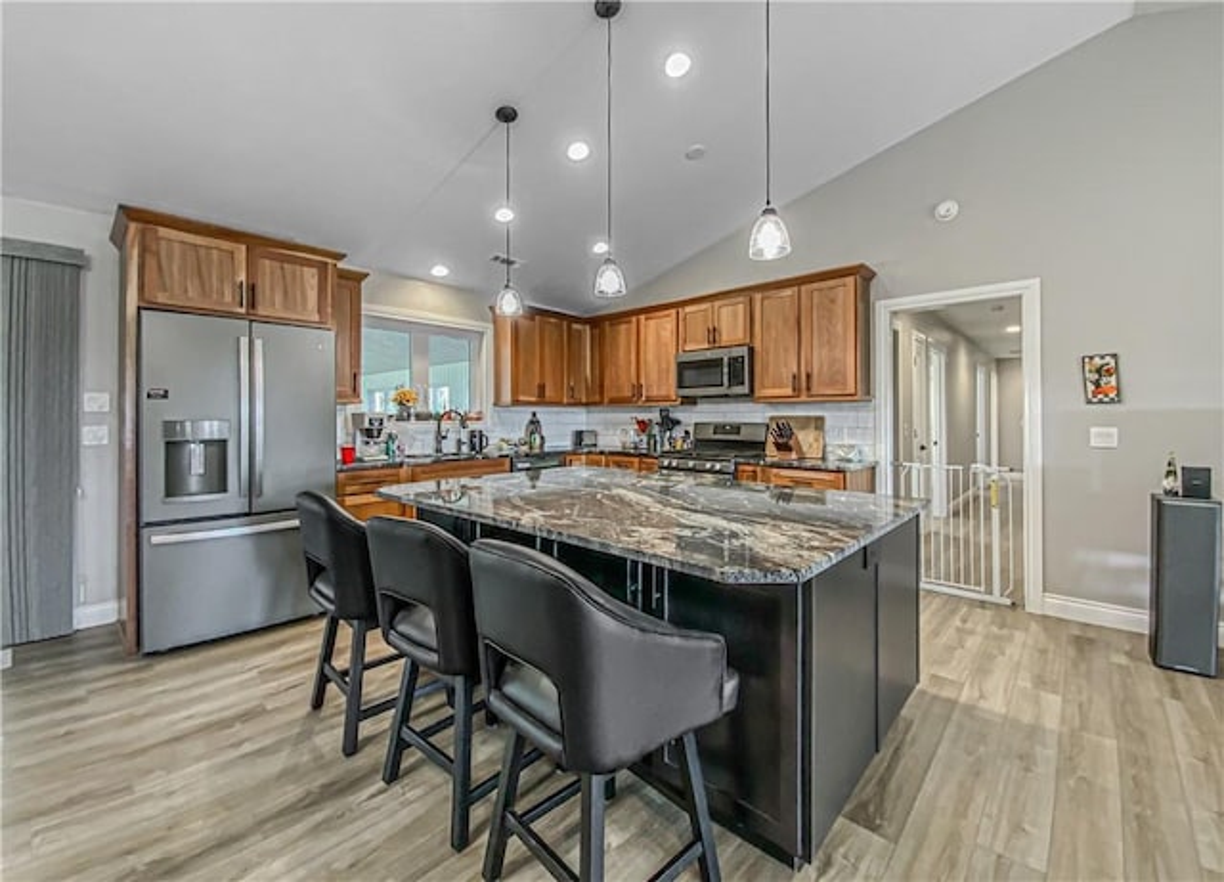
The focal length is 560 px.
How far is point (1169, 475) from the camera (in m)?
2.967
